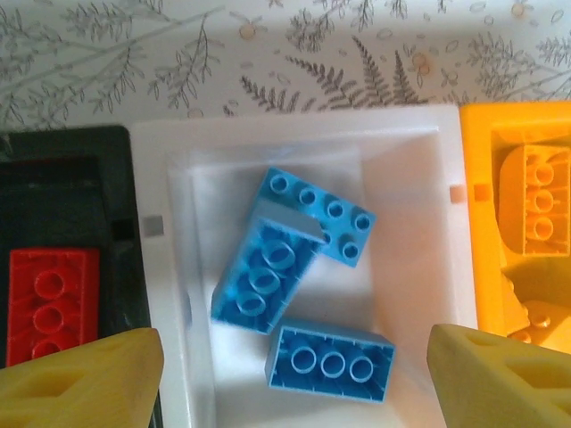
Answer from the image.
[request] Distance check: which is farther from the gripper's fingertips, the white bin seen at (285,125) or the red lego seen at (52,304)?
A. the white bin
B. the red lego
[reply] B. the red lego
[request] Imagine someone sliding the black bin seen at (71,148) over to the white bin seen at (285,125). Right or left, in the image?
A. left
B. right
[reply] B. right
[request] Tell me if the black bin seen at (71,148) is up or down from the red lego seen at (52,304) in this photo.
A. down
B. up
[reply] B. up
